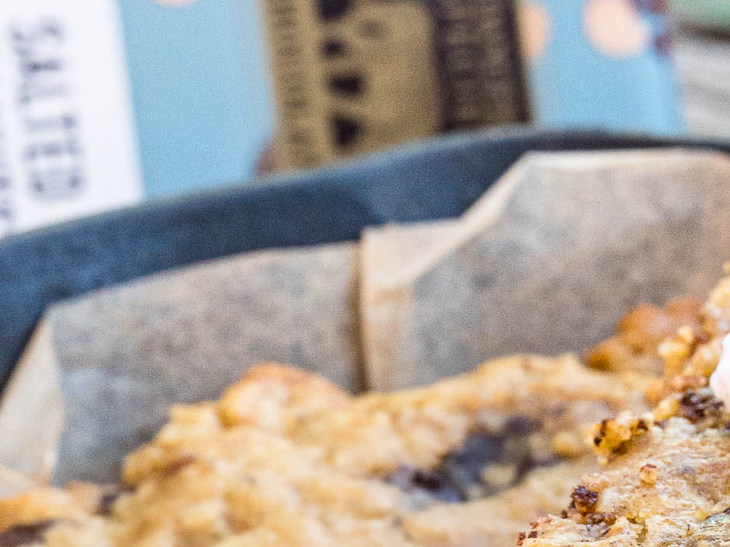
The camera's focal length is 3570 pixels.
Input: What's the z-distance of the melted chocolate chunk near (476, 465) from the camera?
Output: From the lens, the melted chocolate chunk near (476, 465) is about 43.5 cm away.
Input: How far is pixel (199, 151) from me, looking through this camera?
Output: From where the picture was taken, pixel (199, 151) is about 50.3 cm away.
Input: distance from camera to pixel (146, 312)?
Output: The camera depth at pixel (146, 312) is 45.0 cm.
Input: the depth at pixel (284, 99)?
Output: From where the picture was taken, pixel (284, 99) is about 50.1 cm away.
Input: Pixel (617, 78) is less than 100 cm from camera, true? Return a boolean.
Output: true
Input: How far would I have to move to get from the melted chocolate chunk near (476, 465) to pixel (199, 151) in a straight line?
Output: The straight-line distance between the melted chocolate chunk near (476, 465) and pixel (199, 151) is 9.4 cm.
